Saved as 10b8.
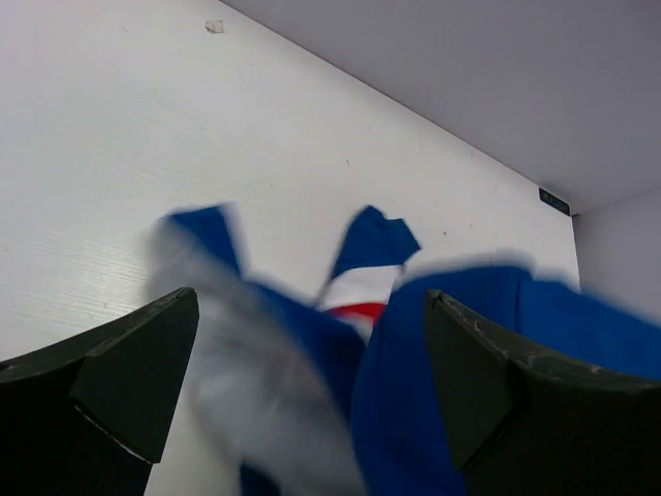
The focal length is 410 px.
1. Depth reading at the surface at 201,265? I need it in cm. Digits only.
45.7
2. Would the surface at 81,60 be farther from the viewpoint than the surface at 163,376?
Yes
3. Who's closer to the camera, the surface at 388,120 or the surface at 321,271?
surface at 321,271
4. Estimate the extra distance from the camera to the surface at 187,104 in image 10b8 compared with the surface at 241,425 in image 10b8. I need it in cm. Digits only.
8.0
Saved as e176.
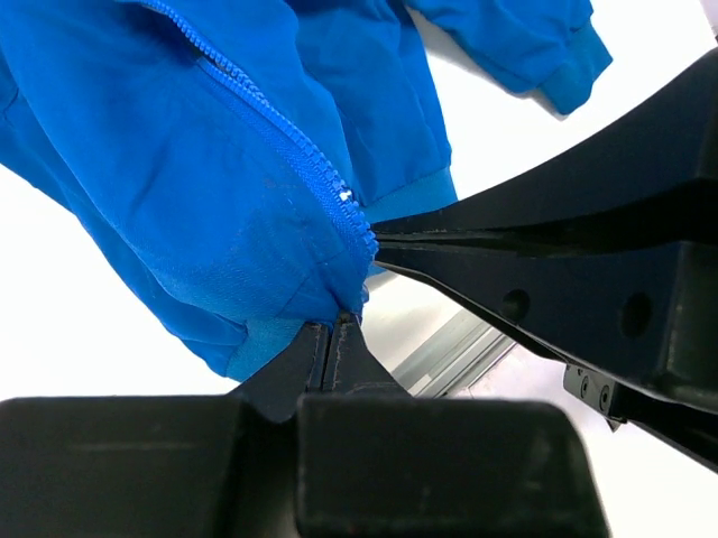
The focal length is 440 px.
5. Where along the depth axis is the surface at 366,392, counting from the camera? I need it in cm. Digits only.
8.0
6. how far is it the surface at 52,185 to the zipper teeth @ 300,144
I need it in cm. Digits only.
17.4
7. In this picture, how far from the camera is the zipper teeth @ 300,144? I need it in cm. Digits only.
13.1
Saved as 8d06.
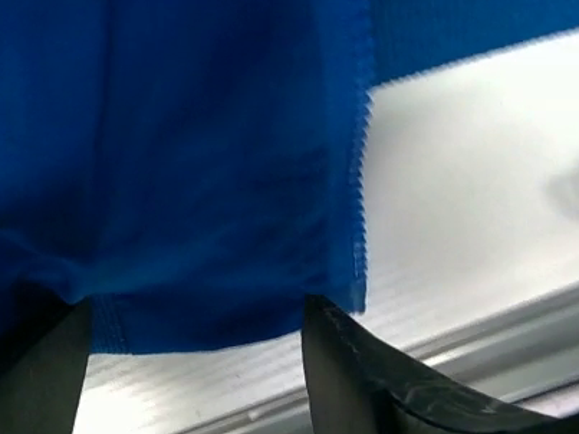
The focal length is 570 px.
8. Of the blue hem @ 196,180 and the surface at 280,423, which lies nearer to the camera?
blue hem @ 196,180
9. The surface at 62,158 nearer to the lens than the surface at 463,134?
Yes
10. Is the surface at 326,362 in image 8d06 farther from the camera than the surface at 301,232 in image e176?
No
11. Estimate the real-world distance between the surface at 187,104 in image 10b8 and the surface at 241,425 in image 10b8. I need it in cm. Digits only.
38.7
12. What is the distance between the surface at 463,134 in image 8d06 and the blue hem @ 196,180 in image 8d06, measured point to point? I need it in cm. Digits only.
6.6
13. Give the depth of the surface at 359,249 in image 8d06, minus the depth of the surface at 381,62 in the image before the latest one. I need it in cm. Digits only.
-12.6
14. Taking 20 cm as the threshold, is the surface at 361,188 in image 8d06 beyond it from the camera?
No
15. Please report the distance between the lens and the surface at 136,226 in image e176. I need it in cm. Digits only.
14.4
